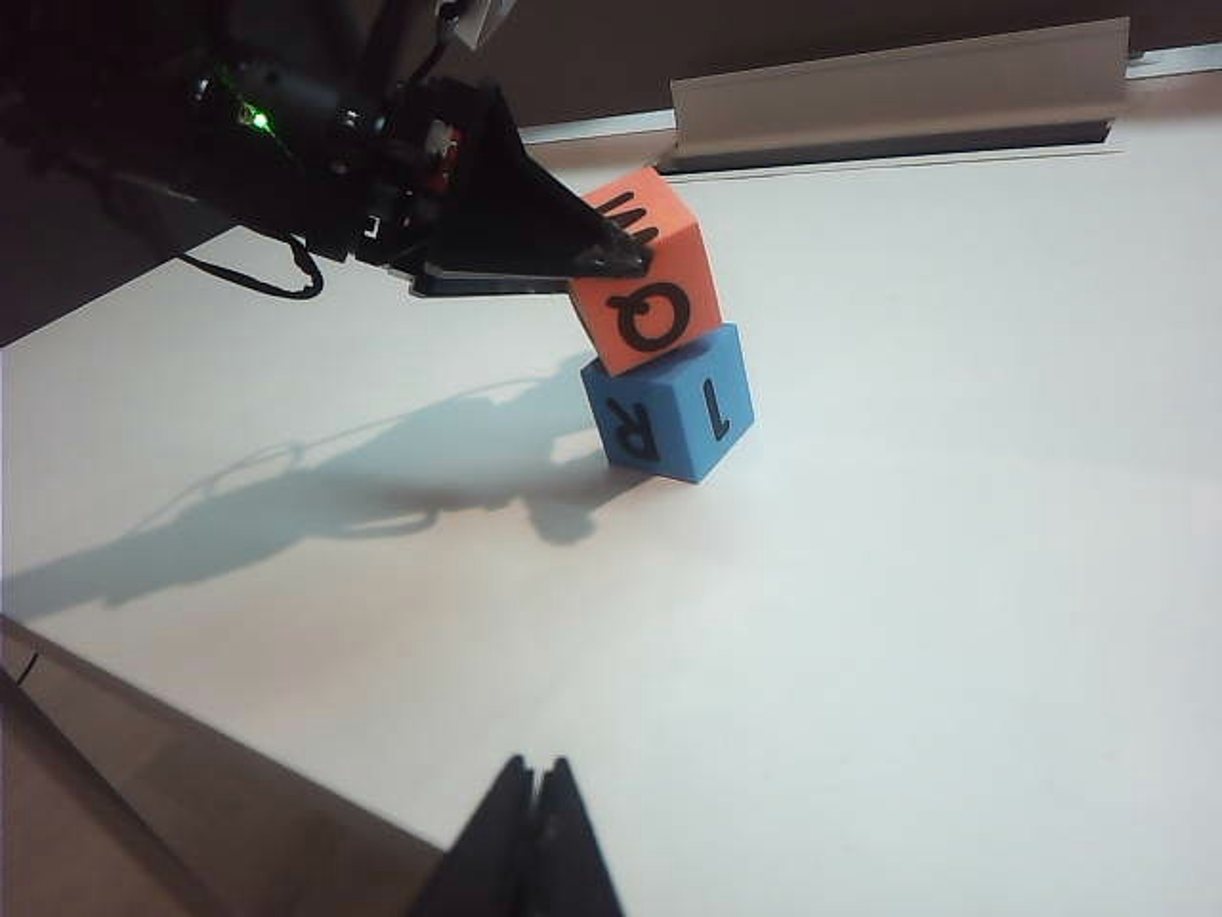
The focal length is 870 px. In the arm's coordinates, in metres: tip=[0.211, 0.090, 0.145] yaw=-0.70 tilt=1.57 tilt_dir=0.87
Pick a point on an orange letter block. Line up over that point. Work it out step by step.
Orange letter block: at (684, 279)
Spot straight below the gripper: below the image
Offset right in the image ≈ 0.020 m
Offset up in the image ≈ 0.265 m
Image right, in the arm's axes = (cos(yaw), sin(yaw)) = (cos(-0.70), sin(-0.70)) = (0.765, -0.644)
Image up, in the arm's axes = (-sin(yaw), cos(yaw)) = (0.644, 0.765)
Move = offset right × image right + offset up × image up = 0.020 × (0.765, -0.644) + 0.265 × (0.644, 0.765) = (0.186, 0.190) m
Target = tip + move = (0.211, 0.090) + (0.186, 0.190) = (0.397, 0.280) m
Length of the move = √(0.186² + 0.190²) = 0.266 m
Lined up before moving (within 0.02 m)? 0.266 ≥ 0.02, so no
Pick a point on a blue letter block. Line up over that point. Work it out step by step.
Blue letter block: at (669, 404)
Spot straight below the gripper: below the image
Offset right in the image ≈ 0.005 m
Offset up in the image ≈ 0.249 m
Image right, in the arm's axes = (cos(yaw), sin(yaw)) = (cos(-0.70), sin(-0.70)) = (0.765, -0.644)
Image up, in the arm's axes = (-sin(yaw), cos(yaw)) = (0.644, 0.765)
Move = offset right × image right + offset up × image up = 0.005 × (0.765, -0.644) + 0.249 × (0.644, 0.765) = (0.164, 0.187) m
Target = tip + move = (0.211, 0.090) + (0.164, 0.187) = (0.375, 0.277) m
Length of the move = √(0.164² + 0.187²) = 0.249 m
Lined up before moving (within 0.02 m)? 0.249 ≥ 0.02, so no
